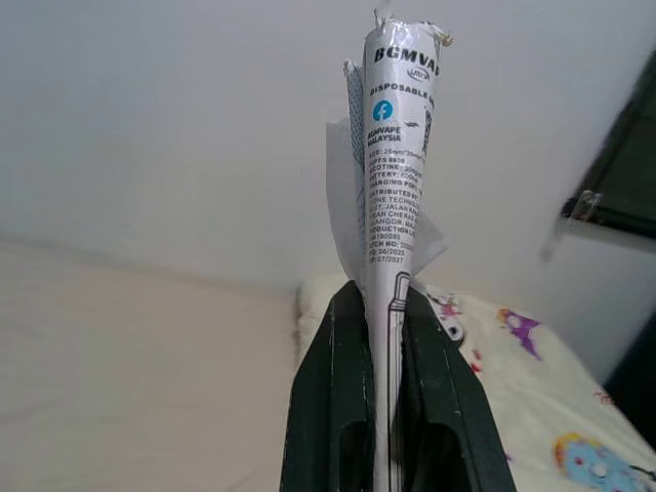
<question>What's the as-the-crow-flies distance from the upright wrapper located at x=396, y=154 to the surface at x=427, y=315 (mm)? Leave out the unit.</question>
<answer>35</answer>
<question>Figure out whether the upright wrapper located at x=396, y=154 or the surface at x=124, y=236 is nearer the camera.</question>
<answer>upright wrapper located at x=396, y=154</answer>
<question>Can you tell if the surface at x=638, y=87 is closer to the camera than the surface at x=384, y=376?</question>
<answer>no</answer>
